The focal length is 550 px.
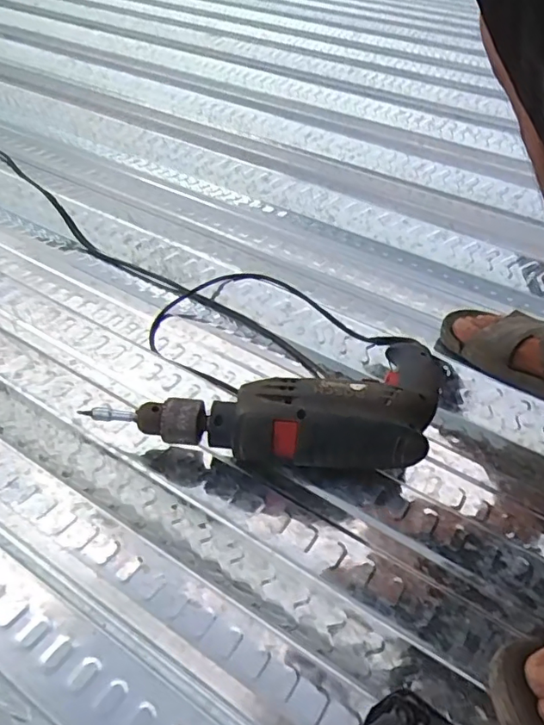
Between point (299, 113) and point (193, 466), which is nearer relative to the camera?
point (193, 466)

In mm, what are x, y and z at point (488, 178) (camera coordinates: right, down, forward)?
(458, -389, 1156)

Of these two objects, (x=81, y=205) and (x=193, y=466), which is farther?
(x=81, y=205)

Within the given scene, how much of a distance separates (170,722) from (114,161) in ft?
3.439

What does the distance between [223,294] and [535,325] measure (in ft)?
1.314

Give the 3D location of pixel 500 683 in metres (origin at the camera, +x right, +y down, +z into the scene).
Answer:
(0.149, 0.209, 0.356)

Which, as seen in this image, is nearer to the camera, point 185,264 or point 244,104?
point 185,264

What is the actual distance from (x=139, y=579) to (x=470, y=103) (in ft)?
5.504

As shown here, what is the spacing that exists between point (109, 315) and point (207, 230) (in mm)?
207

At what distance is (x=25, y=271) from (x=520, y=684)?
76.2 centimetres

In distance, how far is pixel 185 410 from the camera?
479 mm

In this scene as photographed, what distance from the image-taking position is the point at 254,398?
0.477 metres

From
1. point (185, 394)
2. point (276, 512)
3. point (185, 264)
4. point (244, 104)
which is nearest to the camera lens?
point (276, 512)

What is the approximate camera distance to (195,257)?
792mm

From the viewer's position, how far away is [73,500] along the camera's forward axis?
0.514 m

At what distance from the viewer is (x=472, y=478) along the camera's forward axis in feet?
1.878

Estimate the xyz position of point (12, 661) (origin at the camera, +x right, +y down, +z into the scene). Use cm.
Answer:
(-18.9, 21.8, 39.8)

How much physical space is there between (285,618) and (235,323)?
0.411 metres

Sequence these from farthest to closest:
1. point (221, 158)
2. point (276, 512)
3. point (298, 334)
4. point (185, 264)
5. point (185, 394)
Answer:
point (221, 158) > point (185, 264) > point (298, 334) > point (185, 394) > point (276, 512)

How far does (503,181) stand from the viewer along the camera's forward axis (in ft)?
3.766

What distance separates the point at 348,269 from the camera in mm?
793

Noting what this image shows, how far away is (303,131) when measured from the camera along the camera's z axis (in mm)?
1306

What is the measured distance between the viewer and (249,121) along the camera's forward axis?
1.351 m
